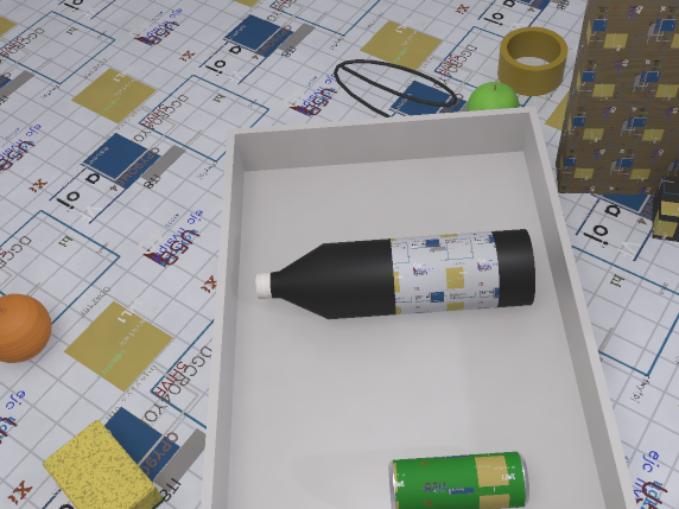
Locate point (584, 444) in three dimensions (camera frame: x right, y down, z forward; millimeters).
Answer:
(256, 198, 852)

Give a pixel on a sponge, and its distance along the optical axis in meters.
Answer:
(102, 481), 0.831 meters

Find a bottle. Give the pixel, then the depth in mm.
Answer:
(408, 275), 899 mm

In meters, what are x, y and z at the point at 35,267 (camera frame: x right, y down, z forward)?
(-0.386, 0.017, 1.051)

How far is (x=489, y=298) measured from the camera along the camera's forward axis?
2.977ft

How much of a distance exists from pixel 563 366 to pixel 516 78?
1.466ft

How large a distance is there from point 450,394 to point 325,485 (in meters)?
0.168

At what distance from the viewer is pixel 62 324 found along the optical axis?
996 millimetres

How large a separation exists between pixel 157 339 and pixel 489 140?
498 millimetres

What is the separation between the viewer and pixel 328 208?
1069mm

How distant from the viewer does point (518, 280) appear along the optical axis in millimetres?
896

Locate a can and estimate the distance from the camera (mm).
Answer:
(458, 483), 786 mm

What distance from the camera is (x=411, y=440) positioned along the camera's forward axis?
0.870m

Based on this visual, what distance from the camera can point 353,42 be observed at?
4.161 feet

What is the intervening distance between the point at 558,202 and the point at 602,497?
33.4cm

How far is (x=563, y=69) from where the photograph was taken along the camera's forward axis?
1.156m

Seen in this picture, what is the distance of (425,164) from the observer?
43.38 inches
